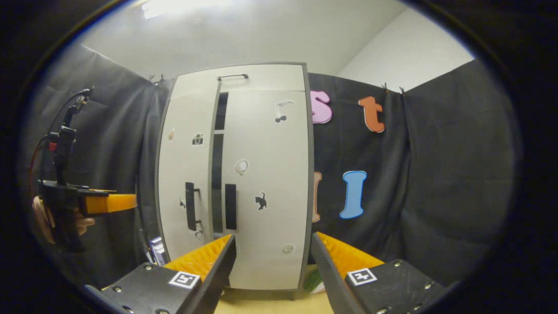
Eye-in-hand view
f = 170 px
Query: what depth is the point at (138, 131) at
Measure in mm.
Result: 720
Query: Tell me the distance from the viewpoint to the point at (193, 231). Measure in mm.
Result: 402
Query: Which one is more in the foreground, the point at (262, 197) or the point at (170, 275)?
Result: point at (170, 275)
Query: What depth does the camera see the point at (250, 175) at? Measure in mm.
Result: 455
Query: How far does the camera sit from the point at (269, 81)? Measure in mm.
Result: 528
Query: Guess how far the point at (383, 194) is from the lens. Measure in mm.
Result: 820
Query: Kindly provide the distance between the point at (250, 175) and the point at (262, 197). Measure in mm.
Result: 78
